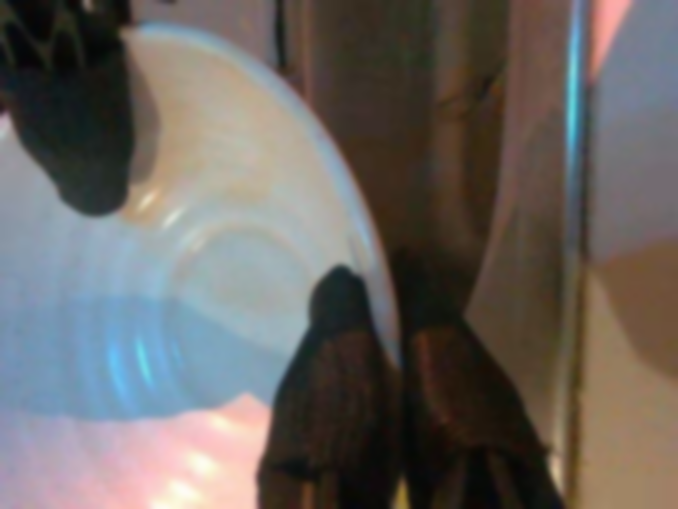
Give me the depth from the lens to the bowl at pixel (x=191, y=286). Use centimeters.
Its depth is about 15 cm.
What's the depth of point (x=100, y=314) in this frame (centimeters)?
Its depth is about 16 cm.
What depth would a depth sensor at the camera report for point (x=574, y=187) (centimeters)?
Point (x=574, y=187) sits about 11 cm away.
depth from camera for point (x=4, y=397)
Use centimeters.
It's roughly 15 cm from the lens.
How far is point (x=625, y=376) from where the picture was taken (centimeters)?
Roughly 10 cm from the viewpoint.
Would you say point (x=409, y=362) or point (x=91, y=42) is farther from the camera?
It would be point (x=91, y=42).
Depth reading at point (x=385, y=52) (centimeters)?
That's 48 cm.
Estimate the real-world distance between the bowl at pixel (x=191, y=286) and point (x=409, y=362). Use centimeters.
They're about 10 cm apart.
